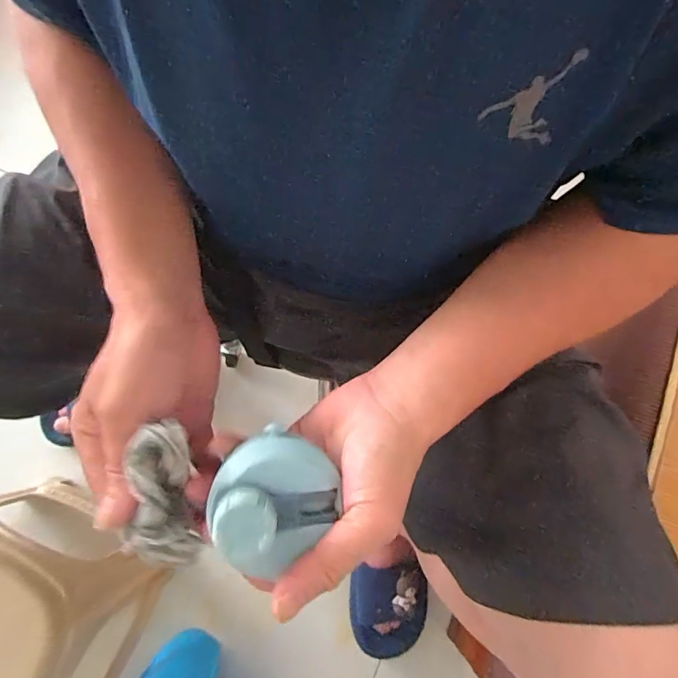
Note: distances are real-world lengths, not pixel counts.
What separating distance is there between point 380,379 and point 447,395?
45 mm

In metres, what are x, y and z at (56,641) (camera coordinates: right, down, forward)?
(-0.296, 0.315, 0.461)

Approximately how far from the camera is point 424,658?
0.727 meters

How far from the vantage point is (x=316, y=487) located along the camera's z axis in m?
0.247

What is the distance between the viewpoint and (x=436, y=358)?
11.34 inches

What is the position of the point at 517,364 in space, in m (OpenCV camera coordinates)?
(0.113, 0.016, 0.281)

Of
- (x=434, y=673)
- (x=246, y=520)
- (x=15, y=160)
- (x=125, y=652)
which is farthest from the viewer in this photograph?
(x=15, y=160)

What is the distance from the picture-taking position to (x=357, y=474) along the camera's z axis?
24.7 centimetres

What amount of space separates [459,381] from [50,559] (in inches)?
20.40

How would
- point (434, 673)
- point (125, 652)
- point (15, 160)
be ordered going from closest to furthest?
point (125, 652) → point (434, 673) → point (15, 160)

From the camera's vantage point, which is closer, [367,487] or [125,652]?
[367,487]

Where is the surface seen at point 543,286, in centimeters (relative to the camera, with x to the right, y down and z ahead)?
(12.8, -3.3, 27.7)

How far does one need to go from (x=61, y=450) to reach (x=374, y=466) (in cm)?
81.0

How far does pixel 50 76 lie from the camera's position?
288 mm

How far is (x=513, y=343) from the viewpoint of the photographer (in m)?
0.280

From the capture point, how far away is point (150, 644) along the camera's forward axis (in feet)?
2.144

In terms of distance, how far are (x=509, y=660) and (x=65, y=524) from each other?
68.5 cm

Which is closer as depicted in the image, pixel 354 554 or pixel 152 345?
pixel 354 554

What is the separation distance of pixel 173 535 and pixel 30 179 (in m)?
0.312

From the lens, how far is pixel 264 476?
0.801 ft

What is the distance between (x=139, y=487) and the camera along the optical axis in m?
0.245

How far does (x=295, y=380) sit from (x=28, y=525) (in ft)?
1.510

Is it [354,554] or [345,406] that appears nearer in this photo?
[354,554]
